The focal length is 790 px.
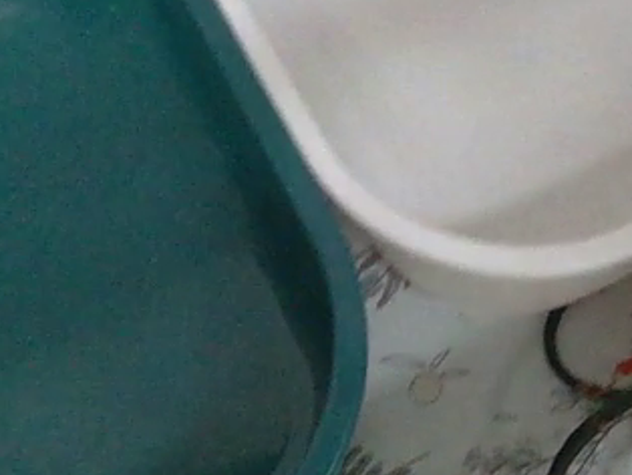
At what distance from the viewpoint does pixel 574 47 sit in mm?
229

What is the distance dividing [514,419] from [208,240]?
0.096 m

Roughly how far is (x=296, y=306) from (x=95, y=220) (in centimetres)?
6.5

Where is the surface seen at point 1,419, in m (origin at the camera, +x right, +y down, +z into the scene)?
(-0.080, 0.047, 0.212)

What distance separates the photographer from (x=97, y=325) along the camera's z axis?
218 mm

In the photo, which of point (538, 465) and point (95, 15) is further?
point (95, 15)

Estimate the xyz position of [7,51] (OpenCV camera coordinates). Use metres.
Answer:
(-0.096, -0.058, 0.259)

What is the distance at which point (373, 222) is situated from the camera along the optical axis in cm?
14.7

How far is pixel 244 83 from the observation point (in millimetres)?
163

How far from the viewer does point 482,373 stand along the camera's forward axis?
0.196 meters

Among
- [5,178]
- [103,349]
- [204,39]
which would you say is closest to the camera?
[204,39]

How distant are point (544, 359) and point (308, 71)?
111mm

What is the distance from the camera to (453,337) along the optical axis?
0.660 feet

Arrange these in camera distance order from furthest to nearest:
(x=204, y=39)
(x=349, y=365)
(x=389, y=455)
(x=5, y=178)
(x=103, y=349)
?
(x=5, y=178) > (x=103, y=349) > (x=389, y=455) > (x=204, y=39) > (x=349, y=365)

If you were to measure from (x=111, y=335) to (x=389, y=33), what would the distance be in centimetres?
12.0

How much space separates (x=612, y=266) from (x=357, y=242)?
9.0cm

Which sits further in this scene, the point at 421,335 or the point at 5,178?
the point at 5,178

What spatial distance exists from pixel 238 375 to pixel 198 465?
0.024 m

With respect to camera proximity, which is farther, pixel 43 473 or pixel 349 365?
pixel 43 473

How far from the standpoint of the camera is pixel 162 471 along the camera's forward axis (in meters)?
0.200

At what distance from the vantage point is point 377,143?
22.8cm

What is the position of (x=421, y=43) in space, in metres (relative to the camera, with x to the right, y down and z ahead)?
(0.033, -0.059, 0.238)

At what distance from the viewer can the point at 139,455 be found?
203 mm
